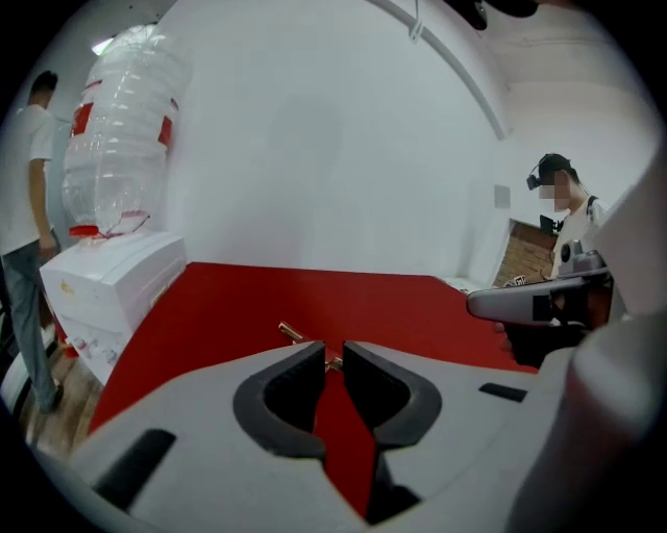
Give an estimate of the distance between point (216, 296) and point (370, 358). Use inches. About 14.0 in, straight-line.
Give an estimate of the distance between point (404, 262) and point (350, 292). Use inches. About 16.4 in, straight-line.
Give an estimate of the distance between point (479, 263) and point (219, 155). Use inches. About 79.2 in, straight-line.
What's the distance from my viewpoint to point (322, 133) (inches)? I'd say 15.7 in.
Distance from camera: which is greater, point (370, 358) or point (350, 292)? Looks like point (350, 292).
